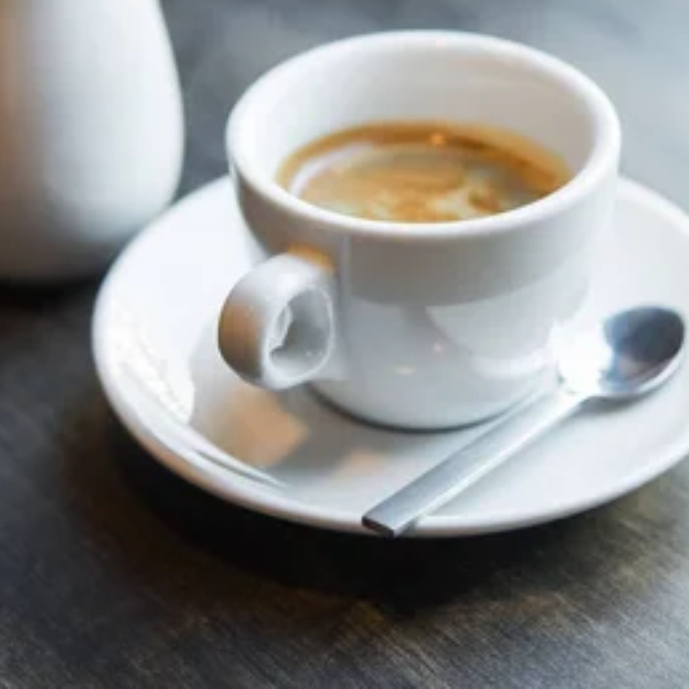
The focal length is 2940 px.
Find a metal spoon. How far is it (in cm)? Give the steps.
Pixel: (581, 384)
Opposite edges: (368, 528), (679, 317)
Apparent span = √((679 − 368)² + (528 − 317)²) = 376 px
Real span ≈ 7.9 cm
Distance from the camera = focal length × real span / apparent span = 2940 × 7.9 / 376 = 61.8 cm
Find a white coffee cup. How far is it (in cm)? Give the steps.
Pixel: (416, 277)
Opposite edges: (320, 389), (528, 49)
Apparent span = √((528 − 320)² + (389 − 49)²) = 399 px
Real span ≈ 8.0 cm
Distance from the camera = focal length × real span / apparent span = 2940 × 8.0 / 399 = 58.9 cm
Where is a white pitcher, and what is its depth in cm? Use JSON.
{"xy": [17, 83], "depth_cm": 63.8}
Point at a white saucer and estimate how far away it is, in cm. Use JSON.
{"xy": [381, 461], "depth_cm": 59.9}
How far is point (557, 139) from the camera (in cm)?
62.5
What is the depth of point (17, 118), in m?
0.64
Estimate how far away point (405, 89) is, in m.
0.64
